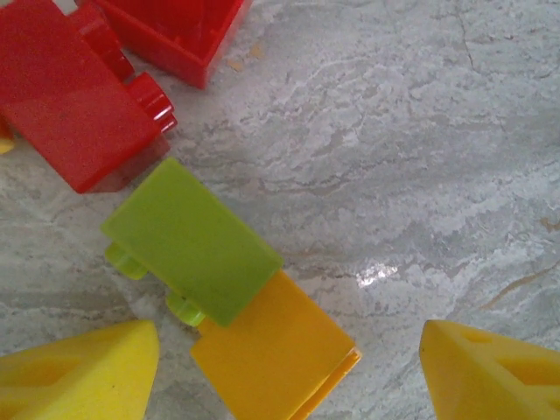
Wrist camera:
Would the red brick at <74, 115> mostly fit inside a crop of the image's right half? Answer: no
If each object's y is its pixel distance from the top edge of the image, which is nearer zero, the orange brick at <272, 351> or the red brick at <74, 115>? Answer: the red brick
To get the orange brick at <272, 351> sliding away from the red brick at <74, 115>, which side of it do I hit, right or left, camera view? Answer: left
